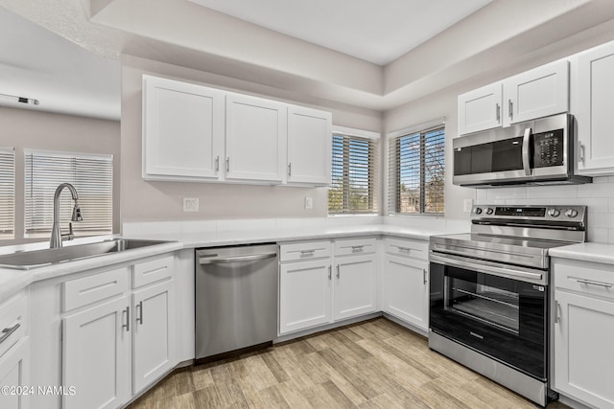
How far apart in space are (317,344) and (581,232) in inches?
83.6

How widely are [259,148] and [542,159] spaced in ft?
7.04

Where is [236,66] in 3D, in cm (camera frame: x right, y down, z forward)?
(-63, -123, 264)

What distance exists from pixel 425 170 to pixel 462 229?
0.82 meters

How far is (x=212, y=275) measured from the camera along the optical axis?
7.07 feet

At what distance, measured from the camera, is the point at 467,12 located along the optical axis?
2.41m

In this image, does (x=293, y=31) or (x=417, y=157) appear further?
(x=417, y=157)

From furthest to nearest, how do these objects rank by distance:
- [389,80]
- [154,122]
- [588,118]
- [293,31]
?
[389,80]
[293,31]
[154,122]
[588,118]

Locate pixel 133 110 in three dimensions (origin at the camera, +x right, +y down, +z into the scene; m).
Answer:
(-1.45, -0.79, 2.48)

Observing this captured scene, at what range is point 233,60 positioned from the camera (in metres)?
2.54

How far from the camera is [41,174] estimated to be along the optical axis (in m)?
4.73

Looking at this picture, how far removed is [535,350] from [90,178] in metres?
6.25

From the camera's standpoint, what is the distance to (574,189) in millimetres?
2135

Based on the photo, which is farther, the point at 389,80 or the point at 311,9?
the point at 389,80

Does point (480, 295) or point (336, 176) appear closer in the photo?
point (480, 295)

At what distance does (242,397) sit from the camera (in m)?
1.84

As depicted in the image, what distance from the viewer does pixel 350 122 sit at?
145 inches

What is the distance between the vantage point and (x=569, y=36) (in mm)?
2148

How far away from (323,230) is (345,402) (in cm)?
149

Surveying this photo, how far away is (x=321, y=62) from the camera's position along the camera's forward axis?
2955 millimetres

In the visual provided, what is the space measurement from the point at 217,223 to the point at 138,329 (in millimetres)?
1223

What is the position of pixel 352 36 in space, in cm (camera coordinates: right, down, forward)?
(43, -158, 280)

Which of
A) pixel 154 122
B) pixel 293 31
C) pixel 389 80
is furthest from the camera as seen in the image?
pixel 389 80
